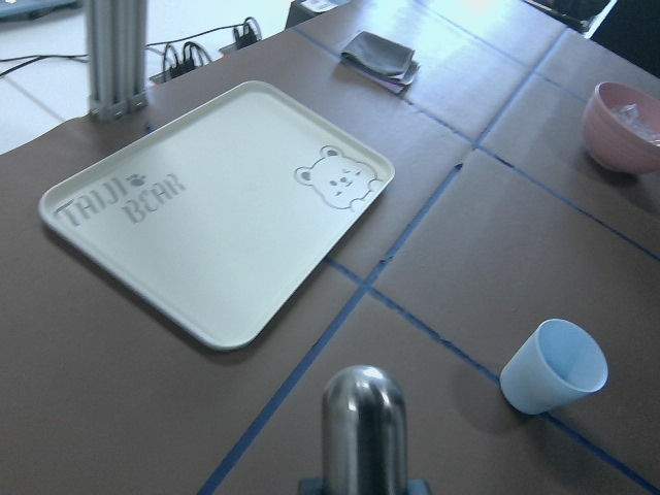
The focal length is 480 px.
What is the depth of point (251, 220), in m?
0.539
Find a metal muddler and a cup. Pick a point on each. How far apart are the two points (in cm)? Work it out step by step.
Metal muddler: at (365, 456), depth ≈ 13.7 cm
Cup: at (558, 366), depth ≈ 48.0 cm
Difference across the image ≈ 22.6 cm
Depth difference = 48.0 − 13.7 = 34.3 cm
Total distance = √(difference across the image² + depth difference²) = √(22.6² + 34.3²) = 41.1 cm
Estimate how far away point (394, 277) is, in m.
0.543
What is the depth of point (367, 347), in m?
0.481
